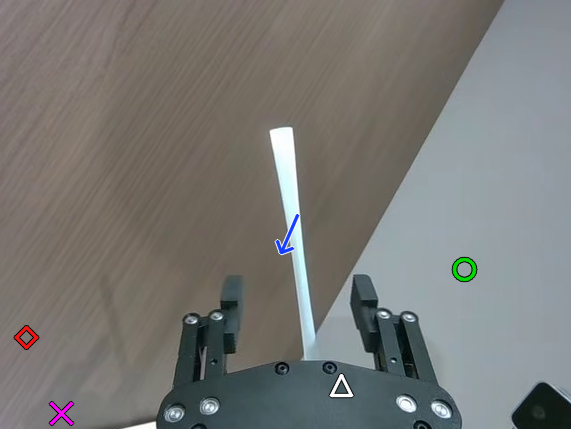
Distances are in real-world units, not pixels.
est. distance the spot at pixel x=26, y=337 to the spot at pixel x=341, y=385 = 0.256 m
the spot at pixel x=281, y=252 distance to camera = 0.493 m
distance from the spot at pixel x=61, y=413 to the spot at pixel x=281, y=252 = 0.295 m
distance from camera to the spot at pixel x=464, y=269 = 0.677 m
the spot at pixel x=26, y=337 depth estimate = 0.249 m
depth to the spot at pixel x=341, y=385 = 0.095 m
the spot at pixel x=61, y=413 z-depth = 0.303 m
